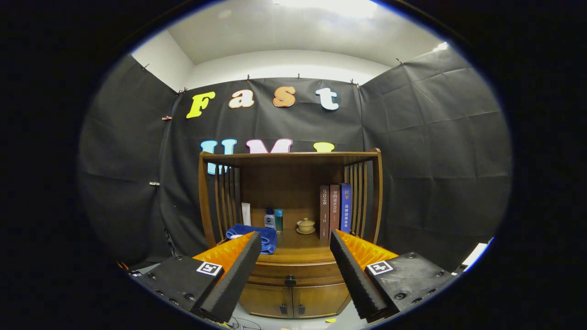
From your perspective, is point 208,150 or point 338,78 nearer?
point 208,150

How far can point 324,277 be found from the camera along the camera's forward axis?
392 mm

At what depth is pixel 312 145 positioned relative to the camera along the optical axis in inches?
44.41

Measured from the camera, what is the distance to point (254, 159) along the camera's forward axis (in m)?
0.449

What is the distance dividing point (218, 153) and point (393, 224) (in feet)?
4.712

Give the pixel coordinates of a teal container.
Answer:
[279, 219]

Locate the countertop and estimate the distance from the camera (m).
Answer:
(297,250), 0.479 m

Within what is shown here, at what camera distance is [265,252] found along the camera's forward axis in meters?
0.442

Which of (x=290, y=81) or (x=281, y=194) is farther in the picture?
(x=290, y=81)

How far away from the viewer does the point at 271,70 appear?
1214mm

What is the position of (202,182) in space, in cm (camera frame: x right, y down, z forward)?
(-28.8, 4.0, 39.4)

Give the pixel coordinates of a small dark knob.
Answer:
[290,280]

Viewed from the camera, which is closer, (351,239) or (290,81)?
(351,239)

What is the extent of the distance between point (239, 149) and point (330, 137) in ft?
2.355

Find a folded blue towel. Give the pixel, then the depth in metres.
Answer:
[268,246], 0.459 metres

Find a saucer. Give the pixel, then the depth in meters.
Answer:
[306, 232], 0.629 meters

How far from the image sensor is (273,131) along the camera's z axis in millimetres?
1117

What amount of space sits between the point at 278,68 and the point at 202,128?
104.1 centimetres

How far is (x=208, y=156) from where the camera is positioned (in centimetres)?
39.8

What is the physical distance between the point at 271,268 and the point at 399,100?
54.37 inches

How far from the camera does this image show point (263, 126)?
1.113 meters

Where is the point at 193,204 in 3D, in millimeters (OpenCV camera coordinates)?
(-875, 319, 1023)
